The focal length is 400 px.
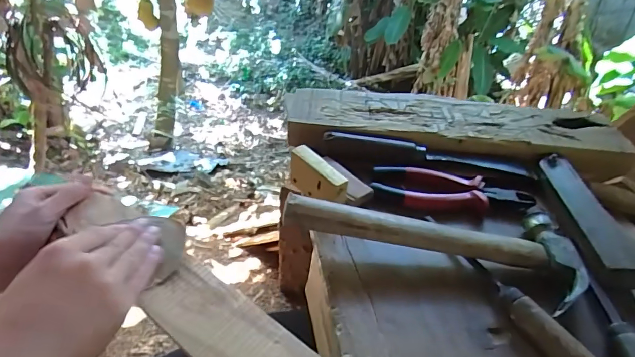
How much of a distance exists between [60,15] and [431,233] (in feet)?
7.877

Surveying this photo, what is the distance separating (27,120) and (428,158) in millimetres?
2351

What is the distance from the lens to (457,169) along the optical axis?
49.5cm

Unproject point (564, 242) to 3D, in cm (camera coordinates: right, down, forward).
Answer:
(24.2, 6.3, 39.3)

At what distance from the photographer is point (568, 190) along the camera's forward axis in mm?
472

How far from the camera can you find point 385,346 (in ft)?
1.066

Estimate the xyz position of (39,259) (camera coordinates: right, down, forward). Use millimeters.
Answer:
(-201, 59, 290)

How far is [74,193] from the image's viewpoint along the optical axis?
1.384 ft

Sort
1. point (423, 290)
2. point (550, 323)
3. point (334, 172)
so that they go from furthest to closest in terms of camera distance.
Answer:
point (334, 172) → point (423, 290) → point (550, 323)

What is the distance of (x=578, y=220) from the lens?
1.402ft

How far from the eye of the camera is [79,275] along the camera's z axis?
0.287m

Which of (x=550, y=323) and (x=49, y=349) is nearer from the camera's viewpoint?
(x=49, y=349)

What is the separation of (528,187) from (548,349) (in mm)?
221

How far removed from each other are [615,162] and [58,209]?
2.176 feet

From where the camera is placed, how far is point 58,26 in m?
2.029

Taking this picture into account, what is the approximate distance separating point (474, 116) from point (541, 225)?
201 mm

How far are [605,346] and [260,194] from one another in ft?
8.192

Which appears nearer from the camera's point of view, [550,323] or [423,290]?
[550,323]

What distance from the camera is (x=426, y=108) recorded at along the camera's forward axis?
571 mm

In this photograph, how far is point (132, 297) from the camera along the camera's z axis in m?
0.315

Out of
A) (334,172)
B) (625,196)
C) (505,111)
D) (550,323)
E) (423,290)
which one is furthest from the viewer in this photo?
(505,111)

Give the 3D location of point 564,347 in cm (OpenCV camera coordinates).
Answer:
(18.7, 12.9, 30.4)
